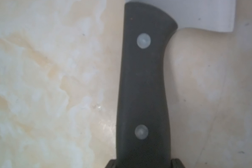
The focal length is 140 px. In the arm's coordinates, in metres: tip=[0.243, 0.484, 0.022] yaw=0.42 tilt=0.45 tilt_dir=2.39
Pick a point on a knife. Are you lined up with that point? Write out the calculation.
Knife: at (143, 89)
Going straight down, the gripper lands at: (145, 158)
Gap right in the image ≈ 0.002 m
Gap up in the image ≈ 0.045 m
Image right, in the arm's axes = (cos(yaw), sin(yaw)) = (cos(0.42), sin(0.42)) = (0.913, 0.408)
Image up, in the arm's axes = (-sin(yaw), cos(yaw)) = (-0.408, 0.913)
Move = gap right × image right + gap up × image up = 0.002 × (0.913, 0.408) + 0.045 × (-0.408, 0.913) = (-0.017, 0.042) m
Target = tip + move = (0.243, 0.484) + (-0.017, 0.042) = (0.226, 0.526) m
Length of the move = √((-0.017)² + 0.042²) = 0.045 m
Lined up (within 0.02 m)? 0.045 ≥ 0.02, so no
